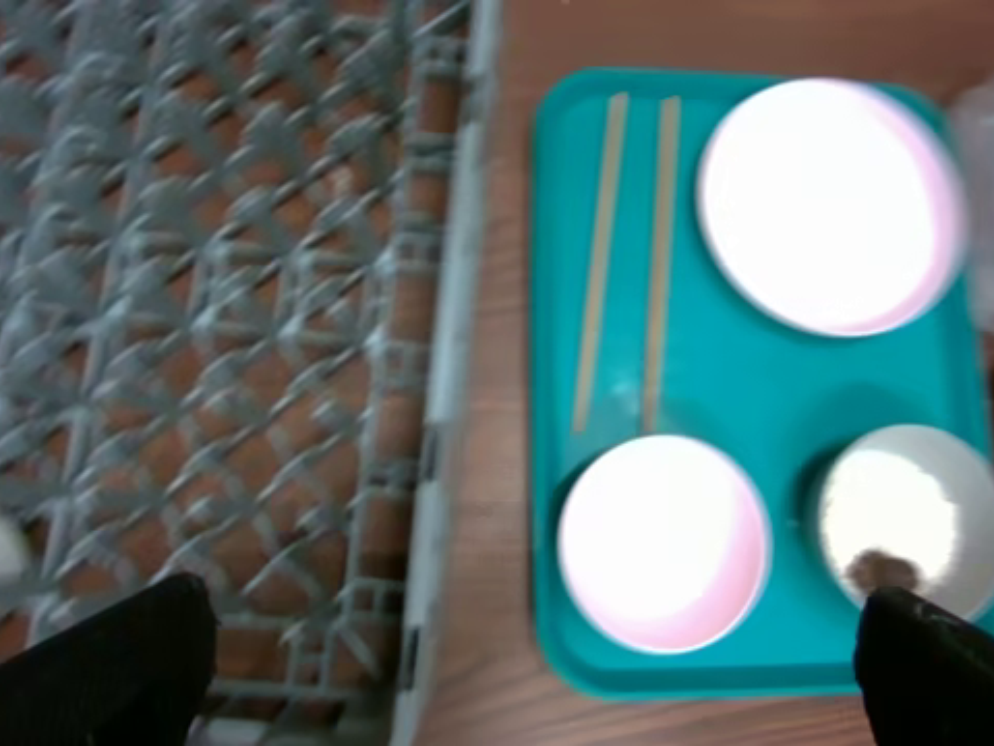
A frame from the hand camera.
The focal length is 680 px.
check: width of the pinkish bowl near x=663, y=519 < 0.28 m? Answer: Yes.
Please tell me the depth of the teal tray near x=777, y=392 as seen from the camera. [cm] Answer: Around 45 cm.
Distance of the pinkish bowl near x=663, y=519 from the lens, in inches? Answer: Around 17 in.
